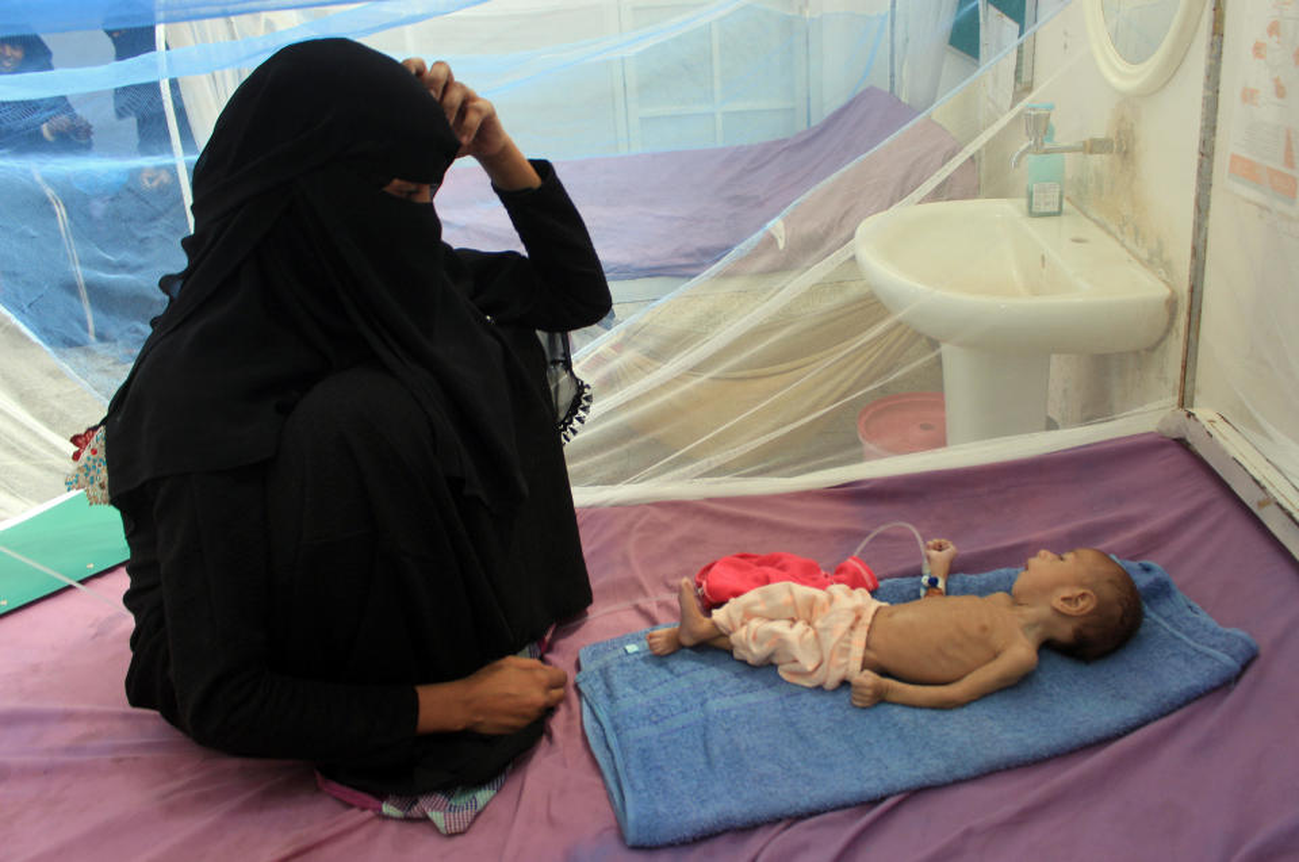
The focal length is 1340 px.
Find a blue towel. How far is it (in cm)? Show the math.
Position in the image: (847, 753)
Opposite edges: (598, 758), (1253, 655)
Size in the image = √((1253 − 598)² + (758 − 655)²) = 663 px
Physical size ≈ 73.5 cm
Distance = focal length × physical size / size in the image = 1340 × 73.5 / 663 = 148.6 cm
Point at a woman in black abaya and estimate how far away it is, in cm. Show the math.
Position in the image: (353, 435)
Opposite edges: (343, 781), (359, 45)
Size in the image = √((359 − 343)² + (781 − 45)²) = 736 px
Physical size ≈ 76.9 cm
Distance = focal length × physical size / size in the image = 1340 × 76.9 / 736 = 140.0 cm
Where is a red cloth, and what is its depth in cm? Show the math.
Position in the image: (774, 571)
Opposite edges: (694, 579), (874, 573)
Size in the image = √((874 − 694)² + (579 − 573)²) = 180 px
Physical size ≈ 23.1 cm
Distance = focal length × physical size / size in the image = 1340 × 23.1 / 180 = 172.0 cm
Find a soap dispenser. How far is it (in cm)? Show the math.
Position in the image: (1046, 180)
Opposite edges: (1043, 214), (1050, 125)
Size in the image = √((1050 − 1043)² + (214 − 125)²) = 89 px
Physical size ≈ 13.7 cm
Distance = focal length × physical size / size in the image = 1340 × 13.7 / 89 = 206.3 cm
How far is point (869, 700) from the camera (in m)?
1.513
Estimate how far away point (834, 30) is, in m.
2.408
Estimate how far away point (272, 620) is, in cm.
137.5
